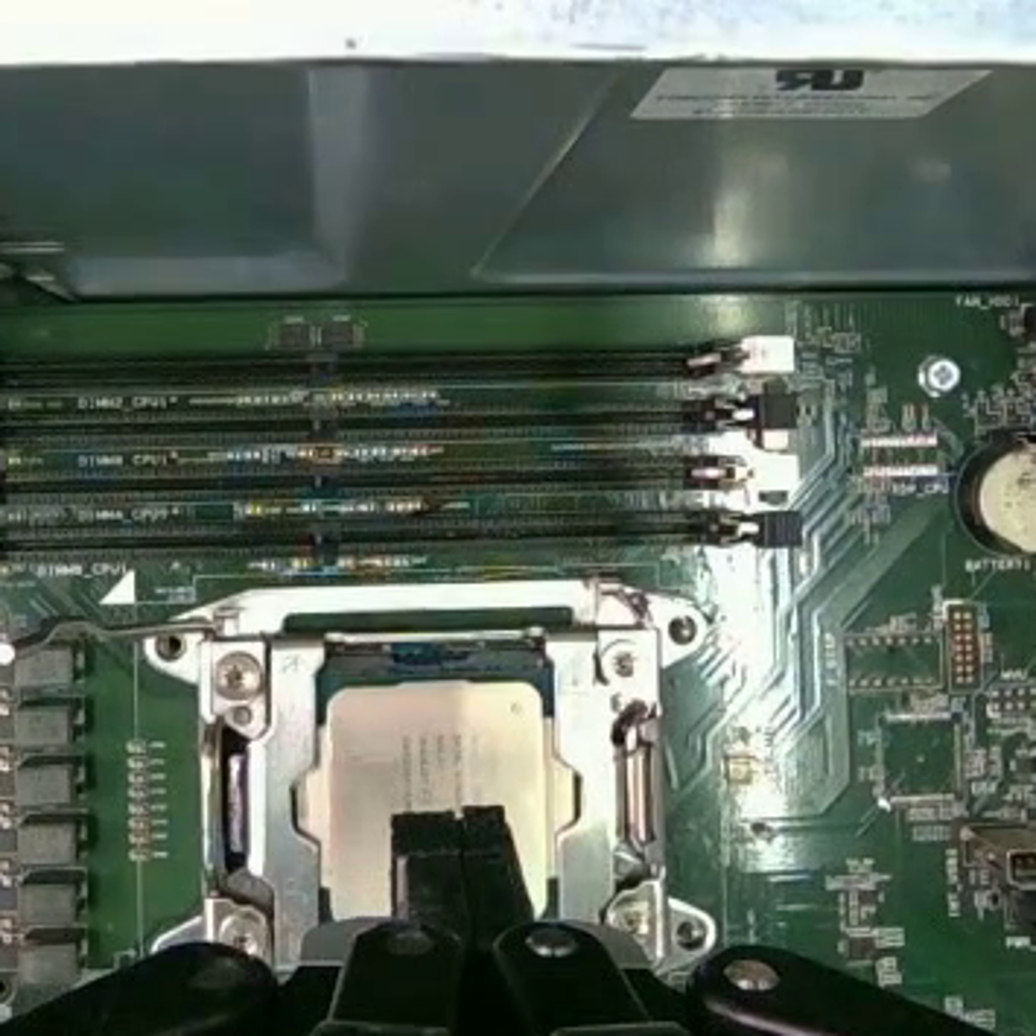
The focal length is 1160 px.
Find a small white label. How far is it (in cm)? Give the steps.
Location: (693, 91)
Edge pixels: (646, 93), (955, 93)
Size in the image = 955 − 646 = 309 px
Real size ≈ 3.0 cm
Depth = focal length × real size ÷ size in the image = 1160 × 3.0 ÷ 309 = 11.3 cm
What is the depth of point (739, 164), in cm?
13.4
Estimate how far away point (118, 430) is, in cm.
21.0
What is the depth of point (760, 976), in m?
0.107
